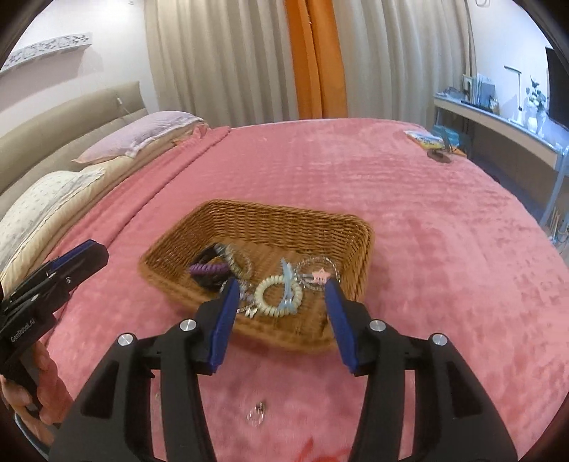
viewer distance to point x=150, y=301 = 0.282 metres
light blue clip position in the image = x=289, y=284
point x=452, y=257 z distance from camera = 0.267 metres
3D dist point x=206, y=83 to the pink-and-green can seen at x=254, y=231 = no pink-and-green can in this image
